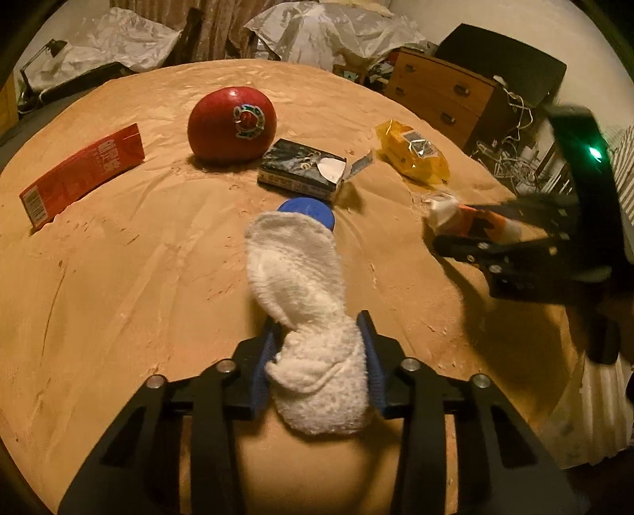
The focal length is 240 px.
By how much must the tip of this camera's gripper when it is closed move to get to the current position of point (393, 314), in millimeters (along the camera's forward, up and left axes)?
(1, 4, -43)

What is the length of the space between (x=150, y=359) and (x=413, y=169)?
0.879 feet

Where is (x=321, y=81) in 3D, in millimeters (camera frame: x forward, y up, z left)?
(597, 549, -7)

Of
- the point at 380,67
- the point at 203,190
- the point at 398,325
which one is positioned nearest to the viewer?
the point at 398,325

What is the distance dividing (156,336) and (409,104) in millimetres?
1593

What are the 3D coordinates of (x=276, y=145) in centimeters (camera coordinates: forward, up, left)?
(17.8, 9.3, 3.5)

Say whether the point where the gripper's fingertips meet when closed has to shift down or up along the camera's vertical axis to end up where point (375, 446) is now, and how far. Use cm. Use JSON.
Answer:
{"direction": "down", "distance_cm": 5.1}

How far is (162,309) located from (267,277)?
6.3 centimetres

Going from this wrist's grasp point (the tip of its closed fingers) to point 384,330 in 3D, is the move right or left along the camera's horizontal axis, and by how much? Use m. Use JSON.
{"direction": "right", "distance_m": 0.036}

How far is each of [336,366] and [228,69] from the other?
0.92m

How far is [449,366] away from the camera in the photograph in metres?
0.12

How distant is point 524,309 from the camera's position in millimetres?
161

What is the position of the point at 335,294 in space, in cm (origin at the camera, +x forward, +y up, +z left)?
(10.1, -1.4, -0.7)

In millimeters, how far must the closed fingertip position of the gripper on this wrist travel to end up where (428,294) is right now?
74

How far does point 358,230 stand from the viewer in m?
0.17

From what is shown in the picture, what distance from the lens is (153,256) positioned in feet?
0.39

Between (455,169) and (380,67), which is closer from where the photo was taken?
(455,169)

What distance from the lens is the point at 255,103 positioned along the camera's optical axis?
0.500 feet

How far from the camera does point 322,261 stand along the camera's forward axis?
101mm

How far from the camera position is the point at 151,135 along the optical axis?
213 millimetres

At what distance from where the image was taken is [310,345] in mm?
88

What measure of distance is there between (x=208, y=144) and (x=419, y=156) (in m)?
0.20

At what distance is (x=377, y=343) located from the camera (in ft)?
0.30

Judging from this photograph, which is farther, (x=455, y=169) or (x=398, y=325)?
(x=455, y=169)

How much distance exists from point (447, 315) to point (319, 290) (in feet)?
0.31

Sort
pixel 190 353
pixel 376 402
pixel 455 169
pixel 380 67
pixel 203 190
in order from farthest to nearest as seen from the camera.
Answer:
pixel 380 67, pixel 455 169, pixel 203 190, pixel 190 353, pixel 376 402
